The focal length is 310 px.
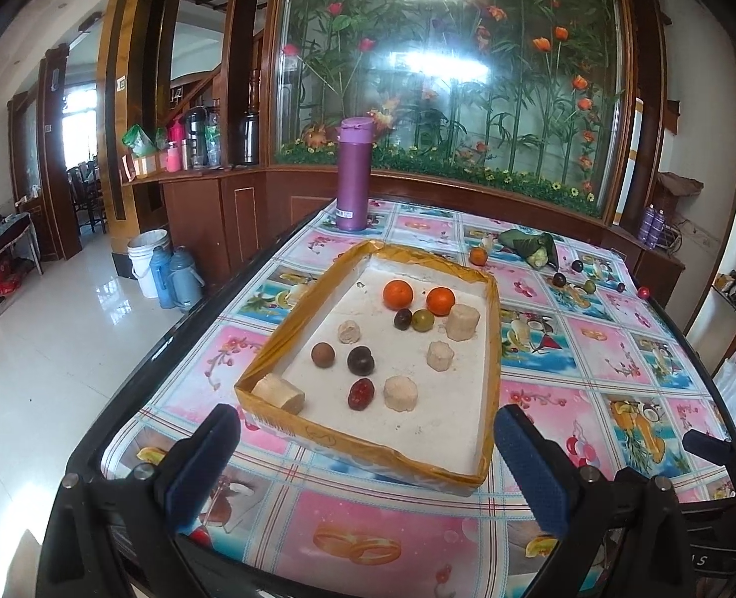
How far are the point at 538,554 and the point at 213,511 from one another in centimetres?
22.2

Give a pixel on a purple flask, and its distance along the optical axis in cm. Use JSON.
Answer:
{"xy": [351, 174], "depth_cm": 53.6}

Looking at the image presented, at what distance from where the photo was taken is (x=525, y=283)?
46.8 centimetres

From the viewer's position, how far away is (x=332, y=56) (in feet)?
3.71

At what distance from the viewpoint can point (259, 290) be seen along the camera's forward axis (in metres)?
0.38

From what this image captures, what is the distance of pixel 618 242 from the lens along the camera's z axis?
3.853 feet

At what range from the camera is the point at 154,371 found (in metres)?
0.24

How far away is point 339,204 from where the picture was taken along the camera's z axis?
573mm

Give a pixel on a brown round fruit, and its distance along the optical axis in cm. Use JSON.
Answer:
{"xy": [323, 356], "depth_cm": 27.0}

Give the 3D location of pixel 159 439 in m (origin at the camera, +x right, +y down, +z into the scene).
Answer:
(-0.165, 0.108, 0.182)

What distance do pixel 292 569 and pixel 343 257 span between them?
0.32m

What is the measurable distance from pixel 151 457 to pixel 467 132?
155.0 centimetres

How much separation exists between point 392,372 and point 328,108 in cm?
143.0

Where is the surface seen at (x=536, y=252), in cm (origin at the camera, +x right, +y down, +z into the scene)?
(32.1, -9.3, 51.9)

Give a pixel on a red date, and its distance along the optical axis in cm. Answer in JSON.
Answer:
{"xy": [359, 394], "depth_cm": 23.8}

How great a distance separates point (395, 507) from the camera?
0.550 feet

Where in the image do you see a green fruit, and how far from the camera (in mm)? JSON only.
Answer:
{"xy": [423, 319], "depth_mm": 329}

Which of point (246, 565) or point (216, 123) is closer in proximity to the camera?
point (246, 565)

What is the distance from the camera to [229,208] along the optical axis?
1400mm

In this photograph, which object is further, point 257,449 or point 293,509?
point 257,449
